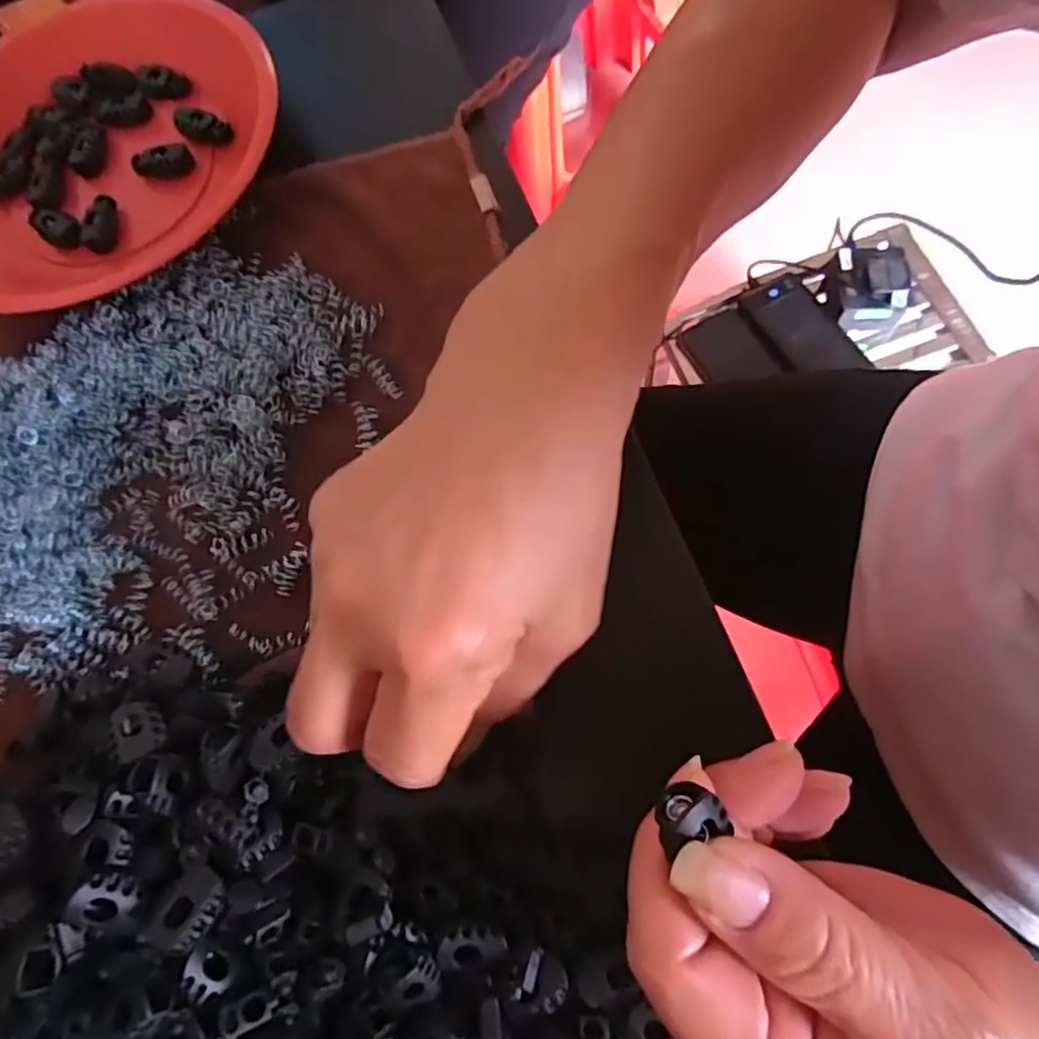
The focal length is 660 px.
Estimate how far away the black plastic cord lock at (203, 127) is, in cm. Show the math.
Opposite edges: (174, 117), (233, 139)
Real size: about 3.2 cm
Size in pixels = sqrt((233 - 174)^2 + (139 - 117)^2) = 63 px
Depth = focal length * real size / size in pixels = 660 * 3.2 / 63 = 33.5 cm
